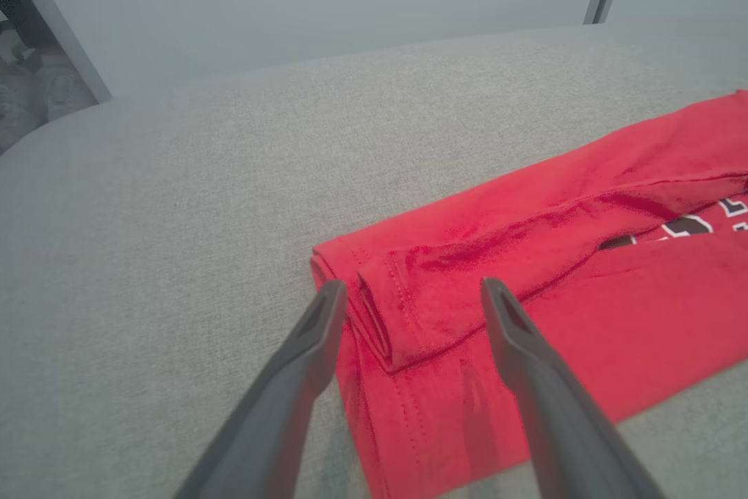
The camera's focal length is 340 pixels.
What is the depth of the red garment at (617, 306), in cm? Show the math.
Physical size ≈ 13.5 cm
Edges: (560, 156), (654, 403)
Size in the image = sqrt((654 - 560)^2 + (403 - 156)^2) = 264 px
Depth = focal length * physical size / size in the image = 340 * 13.5 / 264 = 17.4 cm
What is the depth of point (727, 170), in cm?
20.1
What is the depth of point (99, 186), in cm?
23.0
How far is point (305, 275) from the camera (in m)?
0.177
